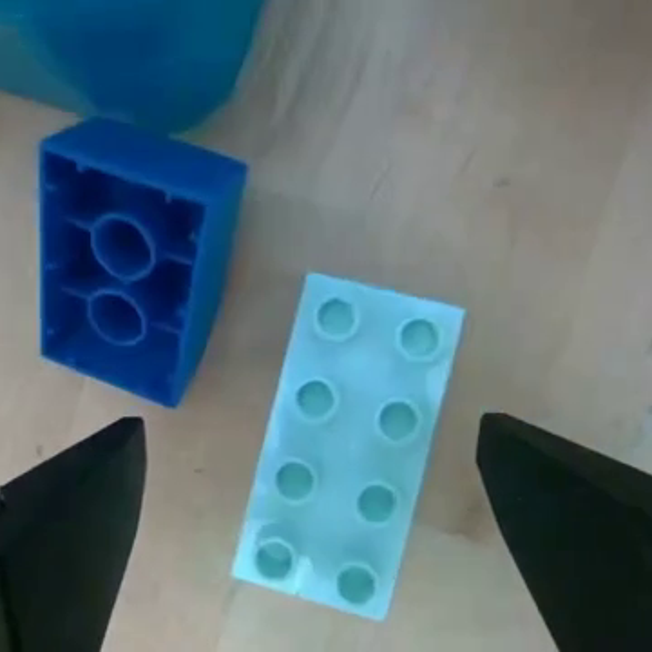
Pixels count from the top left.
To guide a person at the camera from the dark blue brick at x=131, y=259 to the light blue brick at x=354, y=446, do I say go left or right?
Right
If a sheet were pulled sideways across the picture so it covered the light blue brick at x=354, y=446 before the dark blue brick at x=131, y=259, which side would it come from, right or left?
Right
